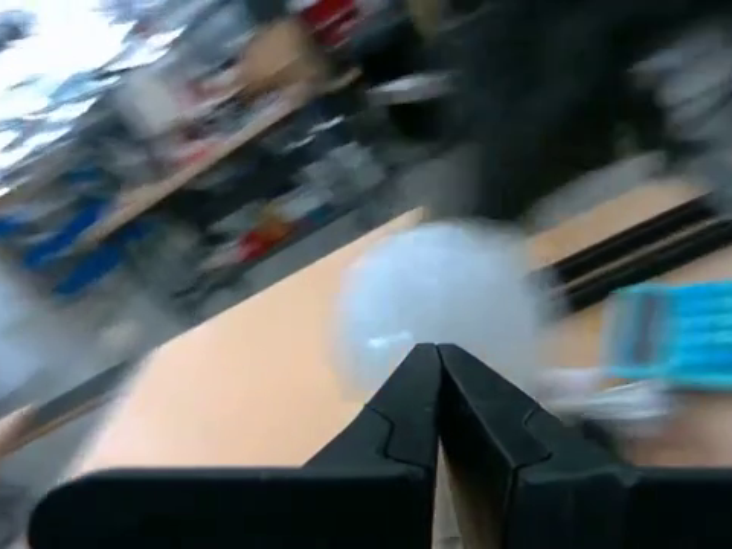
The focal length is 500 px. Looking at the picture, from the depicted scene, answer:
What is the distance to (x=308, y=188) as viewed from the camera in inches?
99.29

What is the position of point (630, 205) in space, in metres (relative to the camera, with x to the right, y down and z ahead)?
(0.318, -0.084, 0.575)

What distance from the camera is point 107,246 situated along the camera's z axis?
252.1 centimetres

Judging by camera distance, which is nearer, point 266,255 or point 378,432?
point 378,432

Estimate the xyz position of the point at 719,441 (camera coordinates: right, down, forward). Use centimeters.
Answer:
(24.1, 11.4, 31.9)

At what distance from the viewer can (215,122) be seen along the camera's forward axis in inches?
87.79

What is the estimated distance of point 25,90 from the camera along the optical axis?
354.2 centimetres

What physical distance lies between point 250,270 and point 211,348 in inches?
79.09

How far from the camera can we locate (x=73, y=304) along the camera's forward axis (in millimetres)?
4220

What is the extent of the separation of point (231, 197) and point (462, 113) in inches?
116.74

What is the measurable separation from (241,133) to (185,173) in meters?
0.32

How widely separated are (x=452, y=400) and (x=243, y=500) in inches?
2.25

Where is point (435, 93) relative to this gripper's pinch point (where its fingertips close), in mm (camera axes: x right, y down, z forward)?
(13, -95, 94)

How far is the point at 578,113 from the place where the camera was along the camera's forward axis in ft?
0.51

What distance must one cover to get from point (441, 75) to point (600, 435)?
0.32m

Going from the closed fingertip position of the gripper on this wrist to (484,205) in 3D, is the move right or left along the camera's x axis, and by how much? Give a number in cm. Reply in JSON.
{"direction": "right", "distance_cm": 2.0}

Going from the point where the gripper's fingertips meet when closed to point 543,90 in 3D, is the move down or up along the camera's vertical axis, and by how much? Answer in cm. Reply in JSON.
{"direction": "up", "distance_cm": 7.8}

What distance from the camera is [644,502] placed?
3.5 centimetres

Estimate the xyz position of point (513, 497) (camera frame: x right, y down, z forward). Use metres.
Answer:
(0.018, 0.028, 0.059)

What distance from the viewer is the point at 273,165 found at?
2867mm

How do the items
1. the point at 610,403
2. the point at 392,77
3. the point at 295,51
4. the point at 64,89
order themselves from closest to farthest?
the point at 392,77
the point at 610,403
the point at 295,51
the point at 64,89

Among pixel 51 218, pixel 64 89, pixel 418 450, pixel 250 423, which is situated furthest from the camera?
pixel 51 218

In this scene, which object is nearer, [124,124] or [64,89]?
[124,124]

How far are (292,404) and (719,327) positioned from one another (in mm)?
493

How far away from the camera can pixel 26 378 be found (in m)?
4.13

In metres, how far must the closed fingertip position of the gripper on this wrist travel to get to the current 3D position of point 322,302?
0.75

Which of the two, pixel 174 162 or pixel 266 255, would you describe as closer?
pixel 174 162
